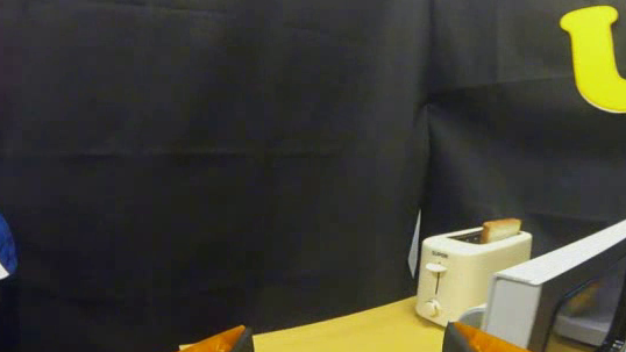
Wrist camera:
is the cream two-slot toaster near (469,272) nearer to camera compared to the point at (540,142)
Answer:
yes
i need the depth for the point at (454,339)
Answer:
0.129 m
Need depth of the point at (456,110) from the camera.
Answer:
1.034 m
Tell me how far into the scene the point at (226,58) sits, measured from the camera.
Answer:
0.824 m
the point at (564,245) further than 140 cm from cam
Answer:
no
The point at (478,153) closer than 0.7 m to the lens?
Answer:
no
